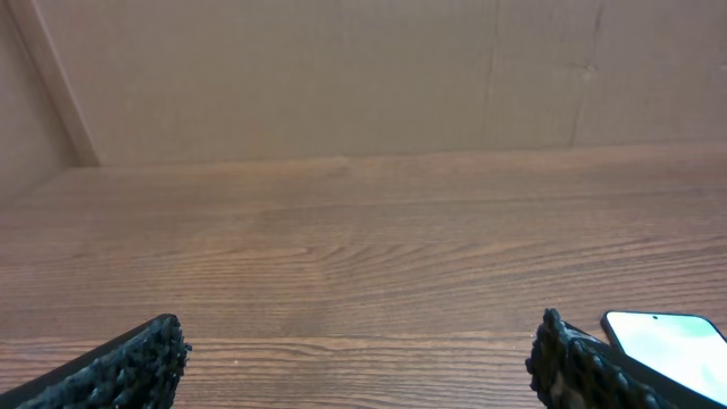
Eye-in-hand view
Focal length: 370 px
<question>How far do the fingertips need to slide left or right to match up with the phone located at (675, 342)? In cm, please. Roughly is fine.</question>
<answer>right: 23</answer>
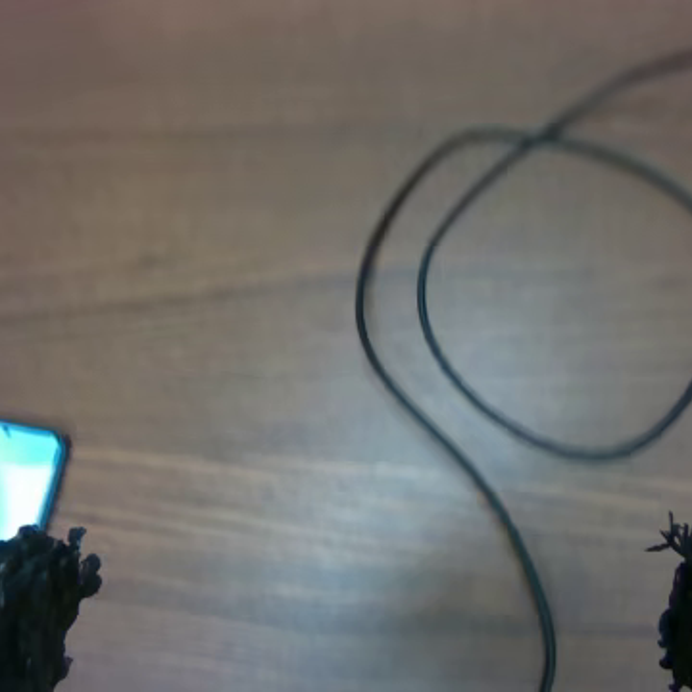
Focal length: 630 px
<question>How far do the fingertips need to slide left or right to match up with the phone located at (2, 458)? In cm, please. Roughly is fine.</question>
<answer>left: 22</answer>
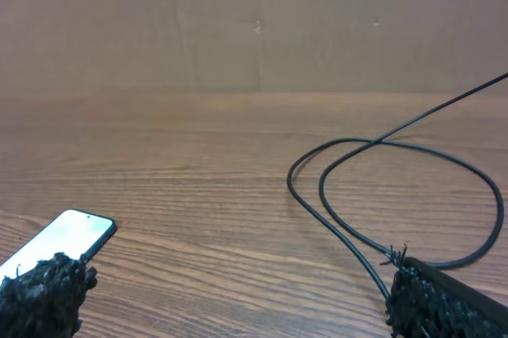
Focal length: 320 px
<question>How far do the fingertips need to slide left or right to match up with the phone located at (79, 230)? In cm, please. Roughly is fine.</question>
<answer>left: 17</answer>
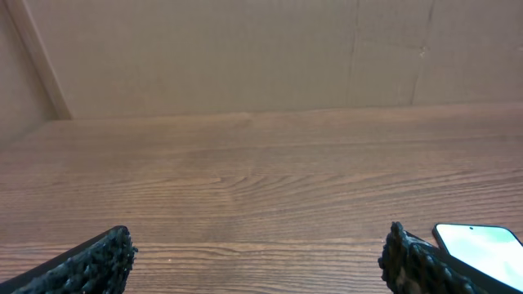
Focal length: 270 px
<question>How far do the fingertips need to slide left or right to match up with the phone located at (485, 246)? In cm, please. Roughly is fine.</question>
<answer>right: 23</answer>
